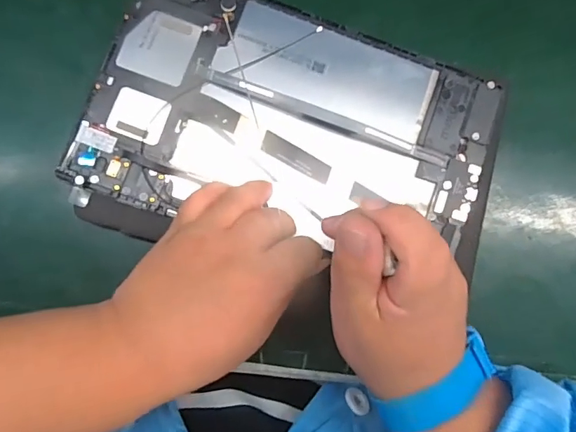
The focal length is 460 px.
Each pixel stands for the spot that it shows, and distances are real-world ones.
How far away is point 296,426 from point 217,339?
10.7 cm

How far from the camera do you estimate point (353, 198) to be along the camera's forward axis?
0.928ft

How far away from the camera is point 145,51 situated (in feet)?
0.93

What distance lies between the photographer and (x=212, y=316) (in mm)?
215

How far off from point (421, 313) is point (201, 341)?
9.9cm

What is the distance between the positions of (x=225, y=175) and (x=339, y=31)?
0.12 metres

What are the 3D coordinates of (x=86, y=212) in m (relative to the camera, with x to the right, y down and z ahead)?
(-0.119, -0.002, 0.277)

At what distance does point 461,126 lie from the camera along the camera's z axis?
288 millimetres

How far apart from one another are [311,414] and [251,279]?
12.7cm

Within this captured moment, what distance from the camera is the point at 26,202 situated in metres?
0.30

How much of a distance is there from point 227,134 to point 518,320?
0.769 ft

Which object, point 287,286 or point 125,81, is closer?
point 287,286

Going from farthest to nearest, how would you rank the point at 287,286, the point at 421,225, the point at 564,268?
1. the point at 564,268
2. the point at 287,286
3. the point at 421,225

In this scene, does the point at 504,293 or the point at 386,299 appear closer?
the point at 386,299

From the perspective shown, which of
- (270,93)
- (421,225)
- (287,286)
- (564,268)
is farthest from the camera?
(564,268)

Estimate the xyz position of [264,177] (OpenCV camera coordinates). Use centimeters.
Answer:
(-1.4, -2.3, 28.1)

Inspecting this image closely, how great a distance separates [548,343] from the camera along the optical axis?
1.030 feet

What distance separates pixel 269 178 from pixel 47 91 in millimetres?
153

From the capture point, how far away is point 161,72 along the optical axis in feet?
0.92

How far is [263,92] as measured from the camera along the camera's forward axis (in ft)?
0.92

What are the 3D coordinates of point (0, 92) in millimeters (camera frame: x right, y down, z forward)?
(-178, -77, 289)

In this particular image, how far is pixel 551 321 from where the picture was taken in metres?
0.31
